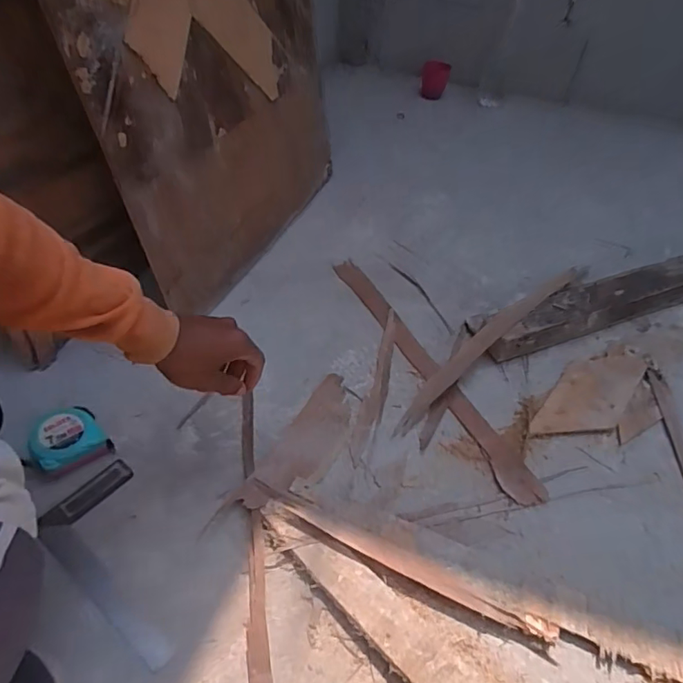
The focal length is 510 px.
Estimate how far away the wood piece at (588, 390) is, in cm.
77.0
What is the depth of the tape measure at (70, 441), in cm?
63.5
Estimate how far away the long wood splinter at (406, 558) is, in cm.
57.5
